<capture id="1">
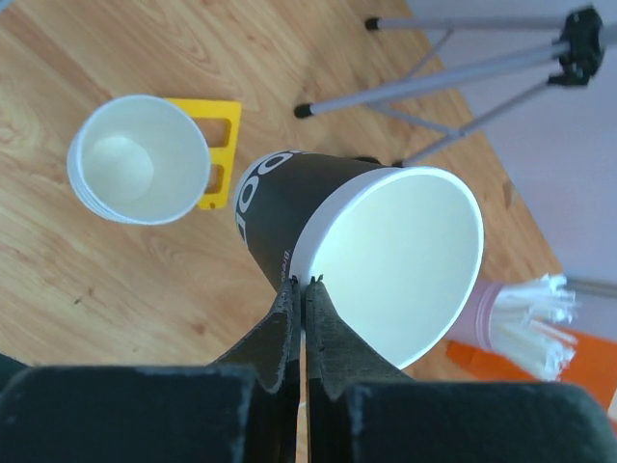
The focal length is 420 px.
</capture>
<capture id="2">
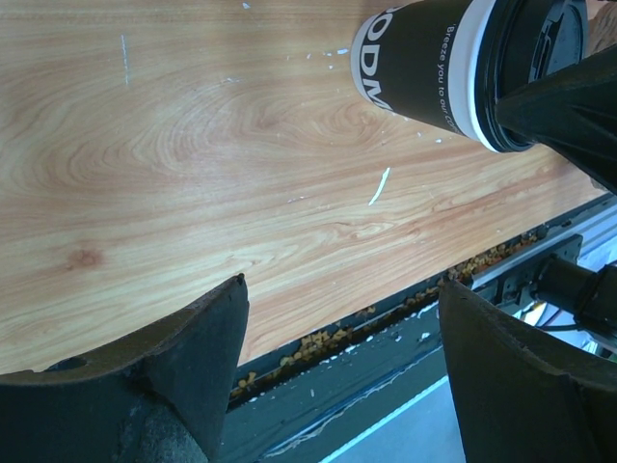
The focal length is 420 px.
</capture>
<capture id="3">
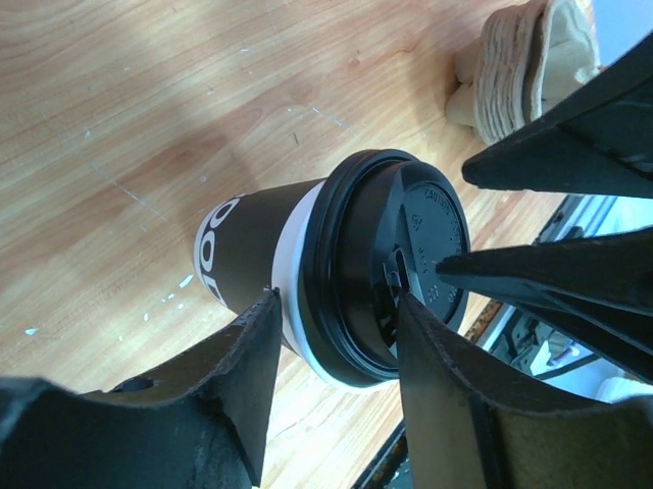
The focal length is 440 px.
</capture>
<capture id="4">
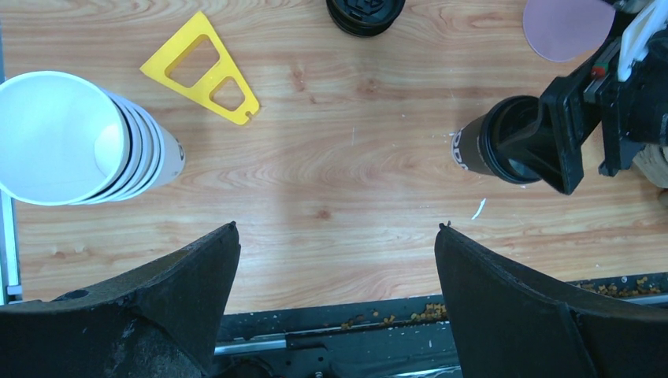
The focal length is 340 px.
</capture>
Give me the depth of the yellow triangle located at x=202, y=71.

401 millimeters

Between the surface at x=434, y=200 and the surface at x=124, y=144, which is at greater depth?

the surface at x=434, y=200

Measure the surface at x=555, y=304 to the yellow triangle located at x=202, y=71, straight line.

425 millimeters

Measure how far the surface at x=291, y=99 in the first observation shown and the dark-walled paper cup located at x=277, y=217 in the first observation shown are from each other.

420 millimeters

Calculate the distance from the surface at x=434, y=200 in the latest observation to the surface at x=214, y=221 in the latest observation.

278 millimeters

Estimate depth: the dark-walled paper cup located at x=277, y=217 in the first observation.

173 millimeters

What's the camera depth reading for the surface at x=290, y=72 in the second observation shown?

259 millimeters

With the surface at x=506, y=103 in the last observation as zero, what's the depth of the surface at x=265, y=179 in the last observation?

83 millimeters

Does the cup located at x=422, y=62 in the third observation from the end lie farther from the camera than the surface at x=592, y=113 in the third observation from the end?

yes

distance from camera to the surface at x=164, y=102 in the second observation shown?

227 millimeters

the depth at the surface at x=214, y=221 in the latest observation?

408 millimeters

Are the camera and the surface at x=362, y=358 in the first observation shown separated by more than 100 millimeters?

no

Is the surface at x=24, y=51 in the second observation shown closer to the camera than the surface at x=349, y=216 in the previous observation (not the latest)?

no

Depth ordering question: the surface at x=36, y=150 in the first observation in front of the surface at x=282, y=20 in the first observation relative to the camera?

yes

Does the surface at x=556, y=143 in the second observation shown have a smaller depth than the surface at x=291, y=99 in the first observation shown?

yes

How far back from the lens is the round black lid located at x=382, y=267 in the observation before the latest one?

142 millimeters

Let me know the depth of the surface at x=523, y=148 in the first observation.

795 millimeters

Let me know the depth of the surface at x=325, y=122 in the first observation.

593 millimeters

